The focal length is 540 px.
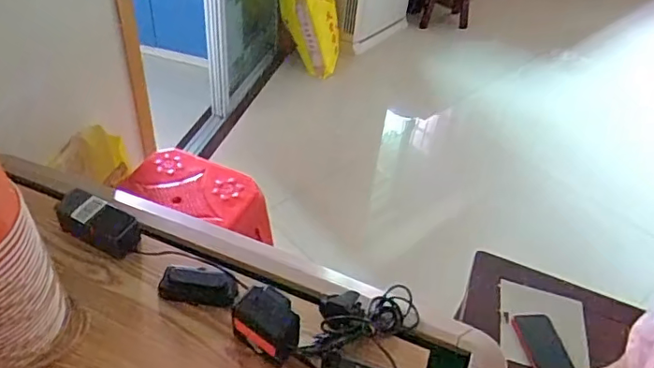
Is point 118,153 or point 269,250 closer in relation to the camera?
point 269,250

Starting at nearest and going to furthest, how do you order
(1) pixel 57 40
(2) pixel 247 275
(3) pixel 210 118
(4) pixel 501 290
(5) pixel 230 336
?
(5) pixel 230 336 → (2) pixel 247 275 → (4) pixel 501 290 → (1) pixel 57 40 → (3) pixel 210 118

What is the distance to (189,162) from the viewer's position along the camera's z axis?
3.911 ft

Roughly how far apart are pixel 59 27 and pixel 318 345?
120.5 centimetres

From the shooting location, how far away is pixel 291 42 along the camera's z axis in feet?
7.904

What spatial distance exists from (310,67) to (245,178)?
1.503 meters

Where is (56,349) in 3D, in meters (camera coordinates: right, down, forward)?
(-0.349, 0.215, 0.665)

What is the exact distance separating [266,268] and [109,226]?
0.814 ft

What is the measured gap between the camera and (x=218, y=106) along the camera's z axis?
2.322m

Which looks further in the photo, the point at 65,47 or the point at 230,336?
the point at 65,47

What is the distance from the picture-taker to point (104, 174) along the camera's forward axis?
129.5 centimetres

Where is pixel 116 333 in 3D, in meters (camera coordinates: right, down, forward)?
(-0.279, 0.199, 0.691)

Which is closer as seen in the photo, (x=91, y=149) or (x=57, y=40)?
(x=91, y=149)

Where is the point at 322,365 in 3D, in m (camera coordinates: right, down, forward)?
(-0.008, 0.223, 0.679)

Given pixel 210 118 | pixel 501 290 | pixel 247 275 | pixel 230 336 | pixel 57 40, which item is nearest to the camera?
pixel 230 336

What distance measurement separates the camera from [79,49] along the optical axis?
146.8 cm

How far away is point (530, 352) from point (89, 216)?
0.897 meters

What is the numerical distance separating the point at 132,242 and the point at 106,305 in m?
0.110

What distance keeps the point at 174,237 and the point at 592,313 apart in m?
0.889

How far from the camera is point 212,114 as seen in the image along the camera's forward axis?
7.607 ft

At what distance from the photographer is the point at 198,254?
2.630 ft

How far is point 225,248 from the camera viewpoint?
81.0cm

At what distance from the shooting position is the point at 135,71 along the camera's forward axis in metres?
1.586
